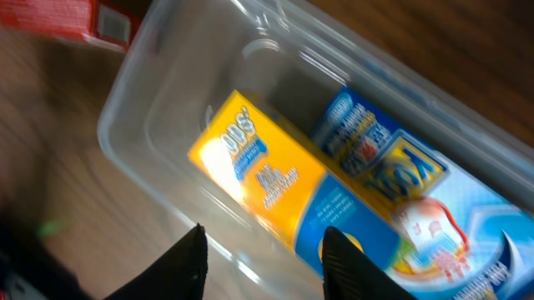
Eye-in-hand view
For the next grasp on the blue Kool box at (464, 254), shift left or shift right?
1) right
2) left
Answer: 1) right
how far do the fingers have to go forward to get to the blue Kool box
1) 0.11 metres
2) 0.07 metres
3) 0.17 metres
Answer: 2) 0.07 metres
How far above or below the gripper's pointing line is the blue Kool box in the wrist camera image?
1) down: 0.07 metres
2) up: 0.07 metres
Answer: 1) down: 0.07 metres
